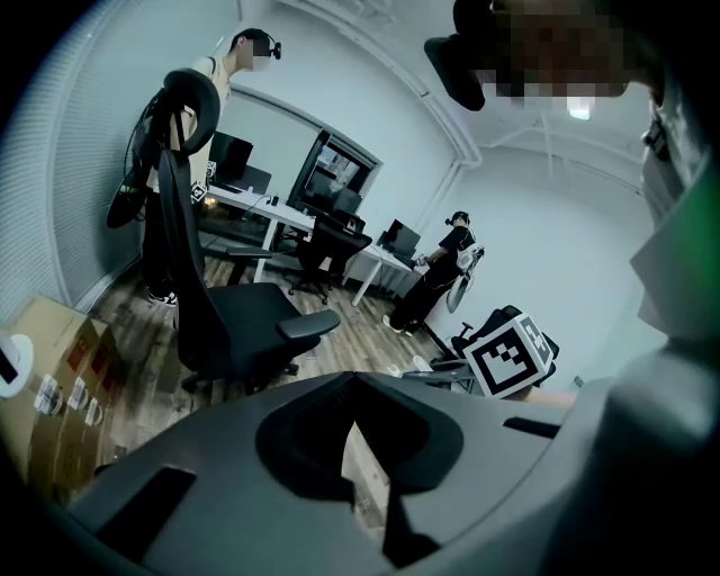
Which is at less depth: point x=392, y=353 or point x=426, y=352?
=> point x=392, y=353
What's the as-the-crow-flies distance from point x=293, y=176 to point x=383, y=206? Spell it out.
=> four feet
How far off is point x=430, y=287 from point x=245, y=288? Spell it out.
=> six feet
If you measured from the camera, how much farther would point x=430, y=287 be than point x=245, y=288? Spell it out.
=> three feet
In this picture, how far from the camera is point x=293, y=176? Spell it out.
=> six feet
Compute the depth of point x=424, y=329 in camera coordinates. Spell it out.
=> nine feet
